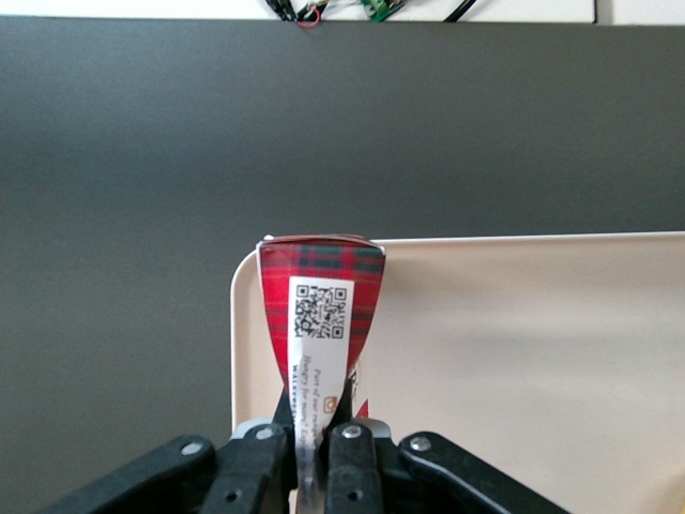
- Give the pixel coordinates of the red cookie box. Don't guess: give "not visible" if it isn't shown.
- (320, 321)
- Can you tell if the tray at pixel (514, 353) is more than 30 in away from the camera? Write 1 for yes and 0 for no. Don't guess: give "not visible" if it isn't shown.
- 0
